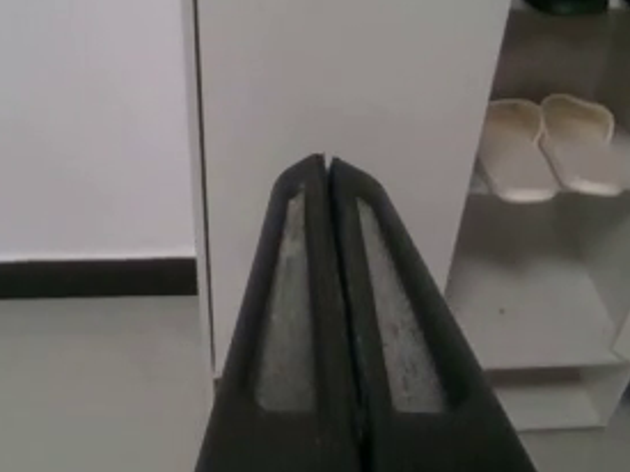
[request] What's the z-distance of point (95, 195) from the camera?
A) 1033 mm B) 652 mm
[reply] A) 1033 mm
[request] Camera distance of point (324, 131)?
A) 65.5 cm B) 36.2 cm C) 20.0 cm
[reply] A) 65.5 cm
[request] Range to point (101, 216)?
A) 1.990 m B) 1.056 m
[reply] B) 1.056 m
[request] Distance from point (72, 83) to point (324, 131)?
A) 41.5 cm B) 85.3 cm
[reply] A) 41.5 cm
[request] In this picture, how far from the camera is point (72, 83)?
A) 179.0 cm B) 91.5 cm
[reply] B) 91.5 cm
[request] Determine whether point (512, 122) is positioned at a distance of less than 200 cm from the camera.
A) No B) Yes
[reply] B) Yes
